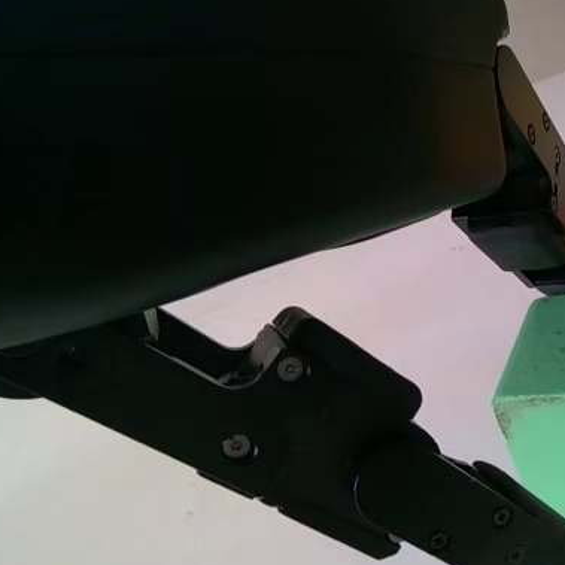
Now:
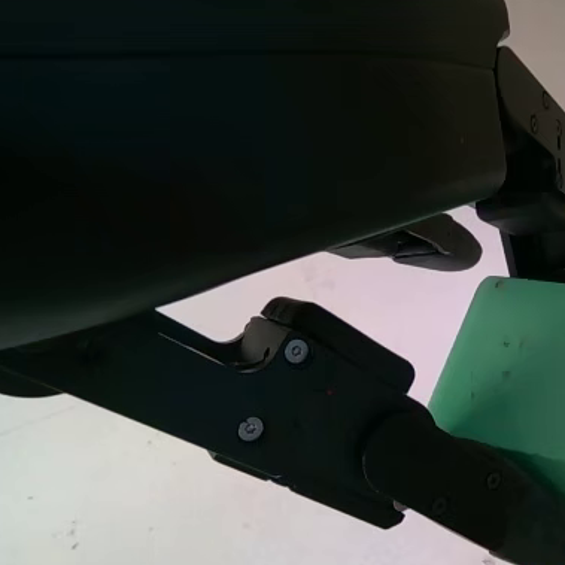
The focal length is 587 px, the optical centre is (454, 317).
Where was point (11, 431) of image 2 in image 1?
[226, 290]
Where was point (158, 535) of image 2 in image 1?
[367, 304]
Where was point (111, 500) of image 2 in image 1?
[319, 298]
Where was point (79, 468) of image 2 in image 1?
[287, 291]
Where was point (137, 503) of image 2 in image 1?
[342, 293]
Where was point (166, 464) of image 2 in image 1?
[360, 270]
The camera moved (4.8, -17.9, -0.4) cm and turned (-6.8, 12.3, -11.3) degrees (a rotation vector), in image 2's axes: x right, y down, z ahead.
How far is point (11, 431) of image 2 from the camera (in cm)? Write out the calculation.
Same point in image 1: (226, 290)
Lens distortion: too large to triangulate
Estimated depth ≈ 37.0 cm
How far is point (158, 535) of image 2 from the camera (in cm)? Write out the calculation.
Same point in image 1: (367, 304)
Lens distortion: small
With the camera's turn undone = (367, 304) rotated by (6.8, -12.3, 11.3) degrees = (242, 200)
Parallax in y = 200 - 535 = -335 px
Pixels from centre = 200 - 317 = -117 px
Depth = (focal length * move down - pixels from centre * move ahead) / parallax = (587 * (-17.9) - (-117) * (-0.4)) / (-335) = (-10507.3 - 46.8) / (-335) = -10554.1 / (-335) = 31.5 cm
